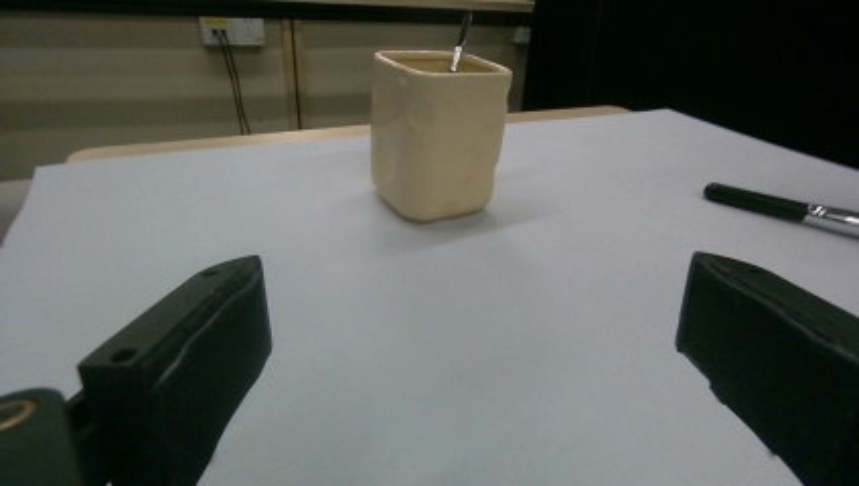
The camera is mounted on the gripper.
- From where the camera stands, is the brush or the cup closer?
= cup
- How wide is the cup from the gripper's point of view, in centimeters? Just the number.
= 9.7
